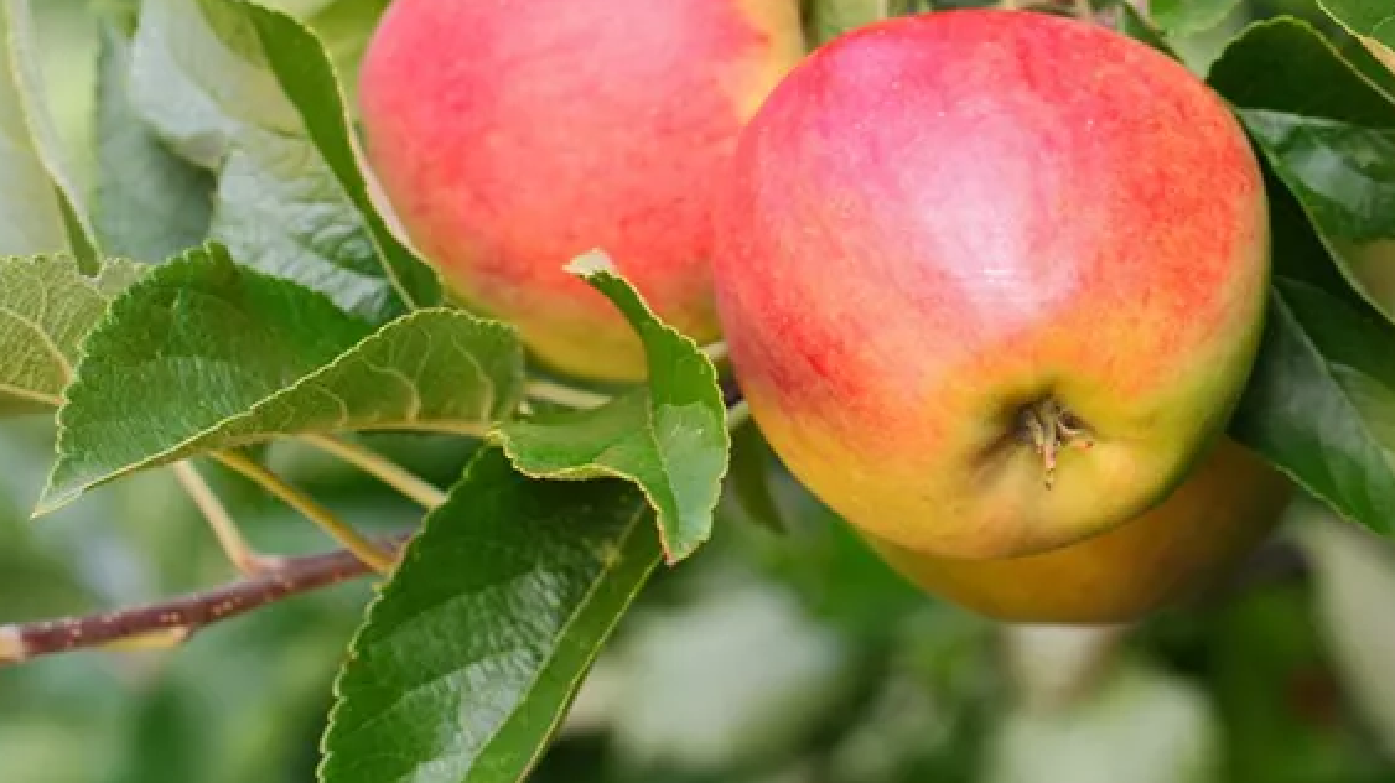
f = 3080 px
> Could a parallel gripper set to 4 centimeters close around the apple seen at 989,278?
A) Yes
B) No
B) No
